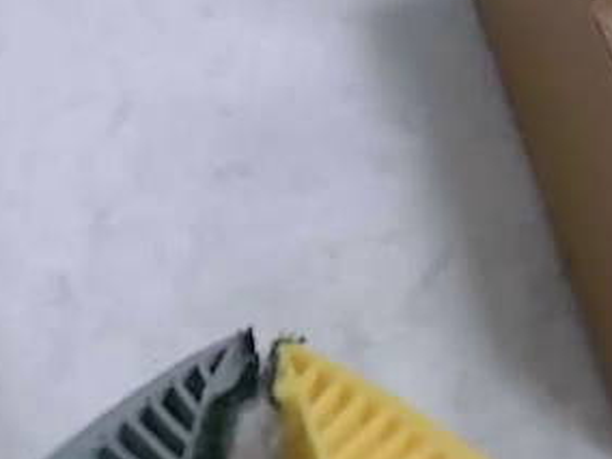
> What distance is the spot at (205, 33) from the camera at? Use a full sentence.
The distance between the lens and the spot at (205, 33) is 27.2 cm.
> Calculate the distance from the spot at (384, 54) to the spot at (462, 182). Use a full sentence.
The Euclidean distance from the spot at (384, 54) to the spot at (462, 182) measures 4.8 cm.
> How far back from the lens is the spot at (212, 147)? Use a full sentence.
Seen from the camera, the spot at (212, 147) lies at a depth of 25.1 cm.
> Is the distance from the camera to the spot at (380, 300) greater than the distance to the spot at (339, 9)? (Y/N)
N
> the spot at (554, 16) vs the spot at (384, 54), which is further away
Use a full sentence.
In this photo, of the spot at (554, 16) and the spot at (384, 54), the more distant one is the spot at (384, 54).
> So how far is the spot at (380, 300) from the spot at (339, 9)? Use a full sentence.
The real-world distance between the spot at (380, 300) and the spot at (339, 9) is approximately 9.9 cm.
> i need the depth for the spot at (462, 182)
Use a full sentence.
The image puts the spot at (462, 182) at a depth of 25.8 cm.
